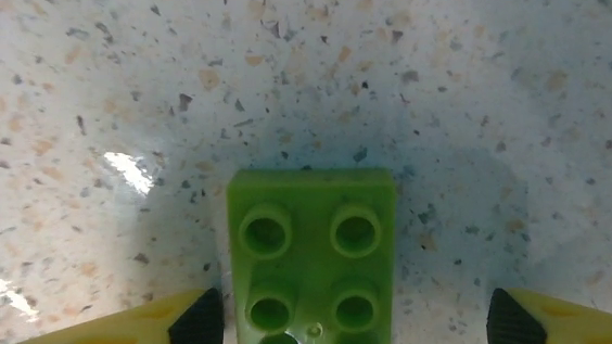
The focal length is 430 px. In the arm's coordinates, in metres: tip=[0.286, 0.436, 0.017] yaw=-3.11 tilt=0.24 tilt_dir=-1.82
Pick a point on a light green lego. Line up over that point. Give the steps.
Light green lego: at (309, 230)
Spot straight below the gripper: (355, 310)
Error right in the picture ≈ -0.009 m
Error up in the picture ≈ 0.023 m
Picture right, in the arm's axes = (cos(yaw), sin(yaw)) = (cos(-3.11), sin(-3.11)) = (-1.000, -0.032)
Picture up, in the arm's axes = (-sin(yaw), cos(yaw)) = (0.032, -1.000)
Move = error right * picture right + error up * picture up = -0.009 * (-1.000, -0.032) + 0.023 * (0.032, -1.000) = (0.010, -0.023) m
Target = tip + move = (0.286, 0.436) + (0.010, -0.023) = (0.296, 0.413) m
Length of the move = sqrt(0.010^2 + (-0.023)^2) = 0.025 m
Lined up before the move (within 0.02 m)? 0.025 >= 0.02, so no
